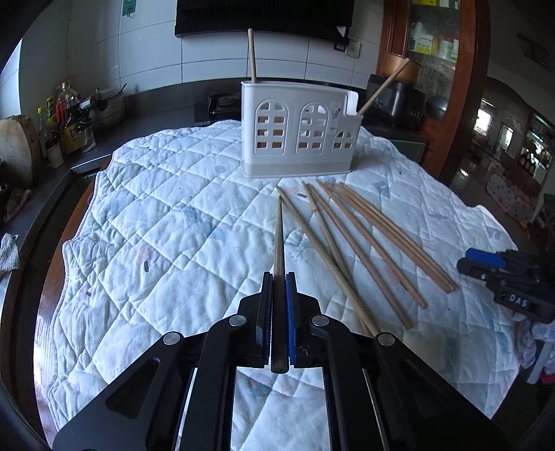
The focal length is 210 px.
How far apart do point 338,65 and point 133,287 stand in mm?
1384

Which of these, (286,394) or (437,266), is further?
(437,266)

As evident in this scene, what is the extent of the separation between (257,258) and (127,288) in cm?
14.1

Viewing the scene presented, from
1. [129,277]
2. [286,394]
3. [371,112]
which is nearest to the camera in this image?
[286,394]

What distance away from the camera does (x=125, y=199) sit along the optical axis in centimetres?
27.0

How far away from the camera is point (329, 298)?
184 mm

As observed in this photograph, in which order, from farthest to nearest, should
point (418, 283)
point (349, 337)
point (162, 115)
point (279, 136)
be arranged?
1. point (162, 115)
2. point (279, 136)
3. point (418, 283)
4. point (349, 337)

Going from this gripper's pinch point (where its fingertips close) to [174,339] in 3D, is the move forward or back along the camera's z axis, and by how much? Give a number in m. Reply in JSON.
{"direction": "back", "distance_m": 0.071}

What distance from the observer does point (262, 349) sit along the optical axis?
6.3cm

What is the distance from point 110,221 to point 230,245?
0.190 metres

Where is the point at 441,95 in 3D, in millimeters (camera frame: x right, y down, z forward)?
(900, -718, 769)

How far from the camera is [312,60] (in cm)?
92.7

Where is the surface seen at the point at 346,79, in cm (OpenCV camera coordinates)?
(40.8, -89.7, 105.7)

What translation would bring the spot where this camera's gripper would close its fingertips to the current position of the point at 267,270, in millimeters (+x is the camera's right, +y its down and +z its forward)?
(-11, 9, 73)

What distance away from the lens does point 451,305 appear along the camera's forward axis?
172 mm

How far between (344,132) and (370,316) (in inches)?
10.62

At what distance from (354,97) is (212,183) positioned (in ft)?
0.922

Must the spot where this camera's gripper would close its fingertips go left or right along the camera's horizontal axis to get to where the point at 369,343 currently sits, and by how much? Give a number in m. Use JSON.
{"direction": "right", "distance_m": 0.033}

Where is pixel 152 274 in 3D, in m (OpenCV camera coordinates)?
(-0.129, 0.051, 0.184)

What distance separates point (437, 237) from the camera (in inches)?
10.10

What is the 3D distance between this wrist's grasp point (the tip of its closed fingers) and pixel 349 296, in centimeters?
9.0

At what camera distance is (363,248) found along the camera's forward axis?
23.4 cm

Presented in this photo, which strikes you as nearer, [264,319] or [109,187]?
[264,319]

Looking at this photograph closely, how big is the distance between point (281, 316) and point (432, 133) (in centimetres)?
125.9

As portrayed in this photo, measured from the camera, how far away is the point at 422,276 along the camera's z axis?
205mm

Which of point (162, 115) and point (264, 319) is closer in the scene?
point (264, 319)

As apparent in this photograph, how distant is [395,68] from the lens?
2.363 ft
